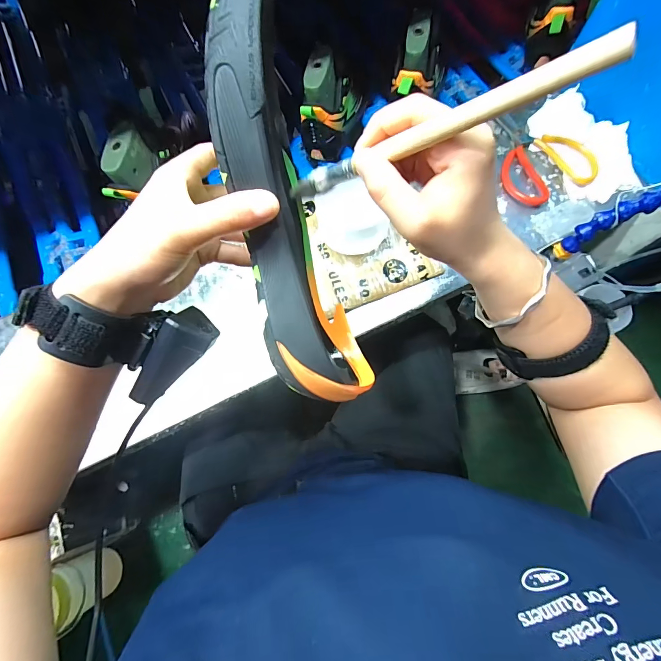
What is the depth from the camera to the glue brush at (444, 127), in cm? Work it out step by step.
Edge pixels: (291, 196), (636, 37)
Actual size across the line of sight ≈ 20.3 cm
Apparent size = sqrt((636 - 291)^2 + (196 - 37)^2) = 380 px
Focal length ≈ 350 px
Distance from the camera = focal length * actual size / apparent size = 350 * 20.3 / 380 = 18.7 cm
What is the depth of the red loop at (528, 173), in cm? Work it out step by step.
Edge pixels: (508, 152), (540, 206)
Actual size across the line of sight ≈ 9.3 cm
Apparent size = sqrt((540 - 508)^2 + (206 - 152)^2) = 63 px
Distance from the camera = focal length * actual size / apparent size = 350 * 9.3 / 63 = 51.7 cm
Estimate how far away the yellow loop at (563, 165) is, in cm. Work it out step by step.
Edge pixels: (544, 134), (592, 182)
Actual size across the line of sight ≈ 10.0 cm
Apparent size = sqrt((592 - 544)^2 + (182 - 134)^2) = 68 px
Distance from the camera = focal length * actual size / apparent size = 350 * 10.0 / 68 = 51.5 cm
